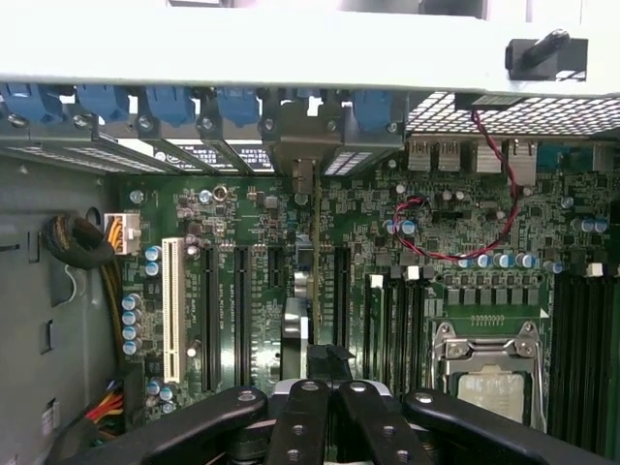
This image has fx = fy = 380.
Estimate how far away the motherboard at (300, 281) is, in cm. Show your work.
Real span: about 28.7 cm
Endpoints: (123, 277), (578, 288)
Apparent span = sqrt((578 - 123)^2 + (288 - 277)^2) = 455 px
Depth = focal length * real span / apparent span = 380 * 28.7 / 455 = 24.0 cm
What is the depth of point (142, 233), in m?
0.232
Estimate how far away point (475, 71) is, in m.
0.086
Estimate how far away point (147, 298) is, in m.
0.232
